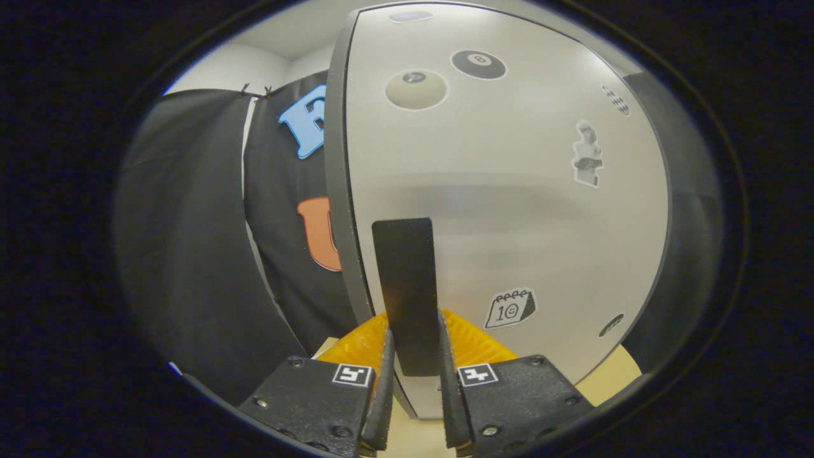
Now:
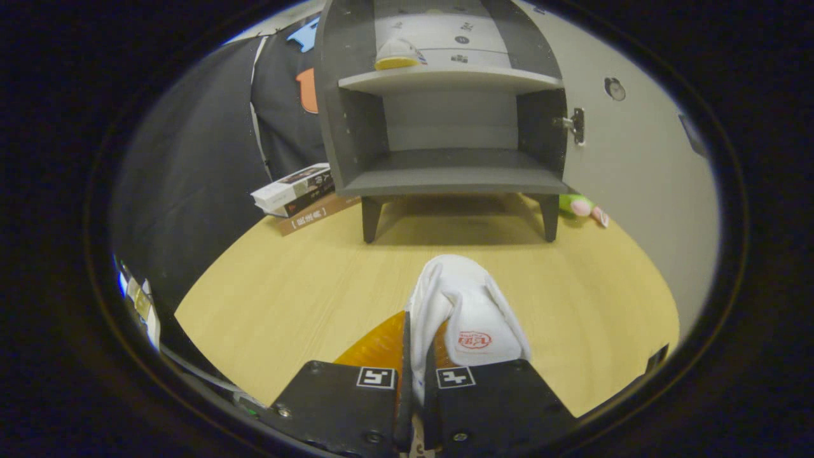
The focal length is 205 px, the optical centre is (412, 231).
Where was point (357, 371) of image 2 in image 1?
on the gripper
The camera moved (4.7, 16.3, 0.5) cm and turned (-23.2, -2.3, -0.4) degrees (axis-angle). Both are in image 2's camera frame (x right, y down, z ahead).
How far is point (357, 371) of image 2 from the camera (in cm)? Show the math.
In image 1: it moves with the camera, so can't triangulate
Depth by eye: about 6.3 cm
